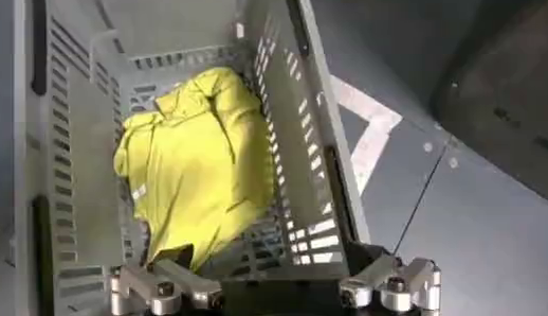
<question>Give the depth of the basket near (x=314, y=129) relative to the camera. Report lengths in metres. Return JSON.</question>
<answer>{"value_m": 0.371}</answer>
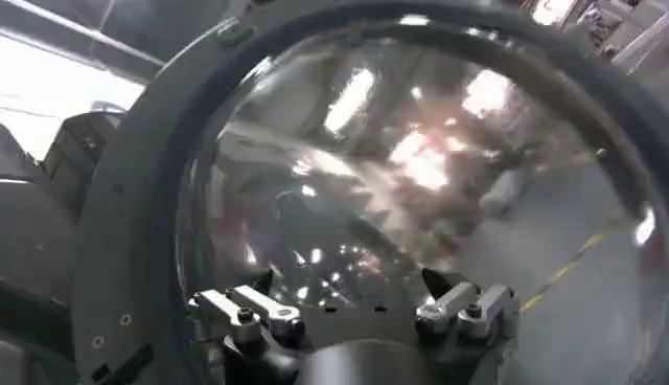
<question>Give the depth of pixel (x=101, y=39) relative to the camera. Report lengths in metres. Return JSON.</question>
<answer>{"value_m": 2.899}</answer>
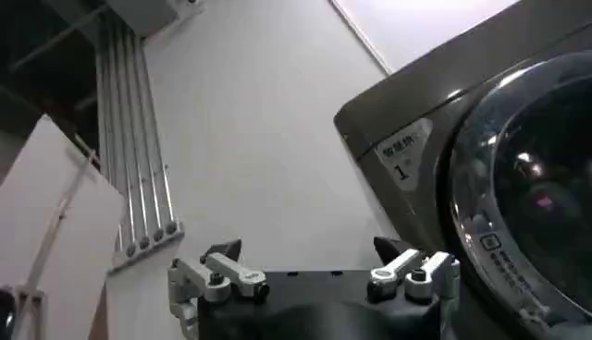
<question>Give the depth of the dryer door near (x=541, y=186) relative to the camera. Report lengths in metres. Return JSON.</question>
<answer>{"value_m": 0.546}</answer>
